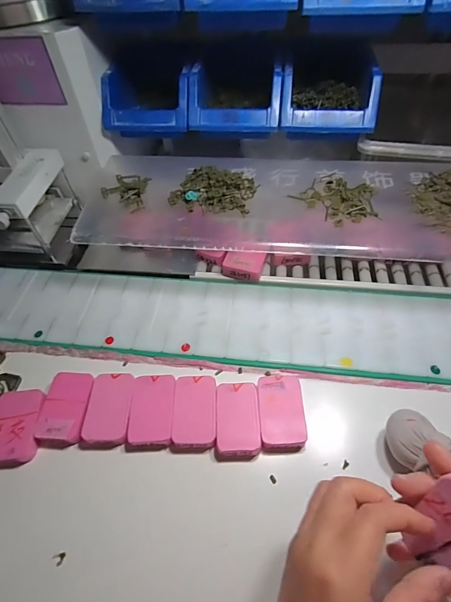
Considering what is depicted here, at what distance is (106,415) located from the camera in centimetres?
35.8

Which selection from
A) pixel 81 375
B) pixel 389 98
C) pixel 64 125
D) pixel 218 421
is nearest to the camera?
pixel 218 421

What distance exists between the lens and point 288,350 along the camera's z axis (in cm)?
40.8

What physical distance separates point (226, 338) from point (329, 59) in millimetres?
449

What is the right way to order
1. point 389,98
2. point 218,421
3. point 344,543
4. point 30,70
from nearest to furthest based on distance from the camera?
1. point 344,543
2. point 218,421
3. point 30,70
4. point 389,98

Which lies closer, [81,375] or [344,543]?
[344,543]

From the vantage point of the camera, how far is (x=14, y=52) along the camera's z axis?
42.3 cm

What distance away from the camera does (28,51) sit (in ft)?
1.383

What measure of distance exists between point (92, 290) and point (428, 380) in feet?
1.416

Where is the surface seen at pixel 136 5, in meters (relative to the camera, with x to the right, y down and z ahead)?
(-0.098, -0.326, 0.379)

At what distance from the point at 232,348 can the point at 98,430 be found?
169 millimetres

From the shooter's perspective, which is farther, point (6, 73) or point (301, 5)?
point (6, 73)

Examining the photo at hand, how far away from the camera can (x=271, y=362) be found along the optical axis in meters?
0.401

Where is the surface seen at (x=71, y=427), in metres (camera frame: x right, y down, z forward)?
(-0.158, 0.130, 0.352)

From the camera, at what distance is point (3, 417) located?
362mm

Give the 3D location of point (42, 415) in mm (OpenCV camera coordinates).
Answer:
(-193, 121, 361)

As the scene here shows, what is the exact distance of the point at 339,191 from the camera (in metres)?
0.410

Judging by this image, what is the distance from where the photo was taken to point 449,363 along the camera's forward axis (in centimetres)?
38.7

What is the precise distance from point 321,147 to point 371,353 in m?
0.346

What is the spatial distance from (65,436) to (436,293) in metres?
0.474

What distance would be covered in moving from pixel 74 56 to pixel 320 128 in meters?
0.325

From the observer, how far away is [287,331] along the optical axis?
42.3 cm

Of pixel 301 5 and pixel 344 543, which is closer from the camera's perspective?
pixel 344 543
